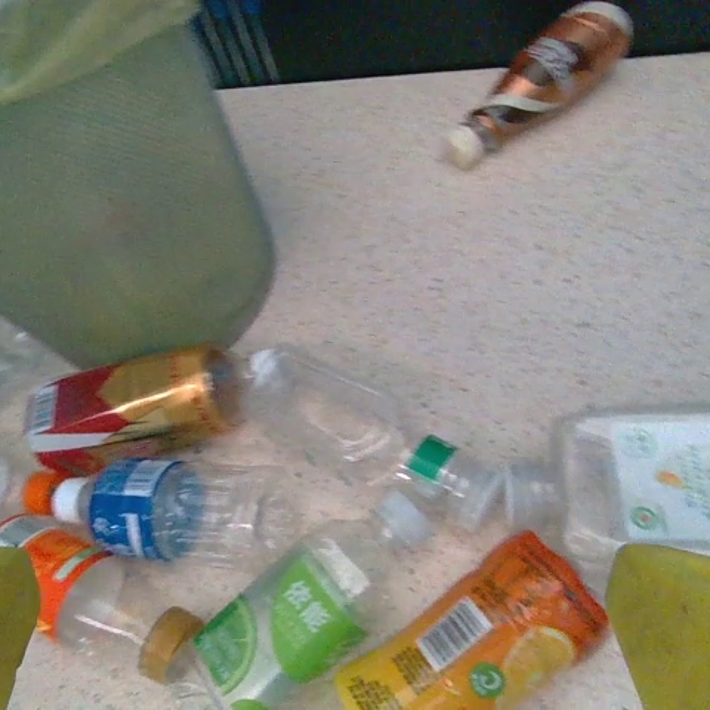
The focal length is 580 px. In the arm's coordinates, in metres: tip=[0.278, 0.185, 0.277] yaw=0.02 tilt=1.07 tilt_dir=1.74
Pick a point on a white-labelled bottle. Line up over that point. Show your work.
White-labelled bottle: at (681, 481)
Spot straight below the gripper: (445, 680)
Error right in the picture ≈ 0.124 m
Error up in the picture ≈ 0.082 m
Picture right, in the arm's axes = (cos(yaw), sin(yaw)) = (cos(0.02), sin(0.02)) = (1.000, 0.020)
Picture up, in the arm's axes = (-sin(yaw), cos(yaw)) = (-0.020, 1.000)
Move = error right · picture right + error up · picture up = 0.124 · (1.000, 0.020) + 0.082 · (-0.020, 1.000) = (0.122, 0.084) m
Goal = tip + move = (0.278, 0.185) + (0.122, 0.084) = (0.400, 0.269) m
Length of the move = √(0.122² + 0.084²) = 0.148 m
Lined up before moving (within 0.02 m)? 0.148 ≥ 0.02, so no
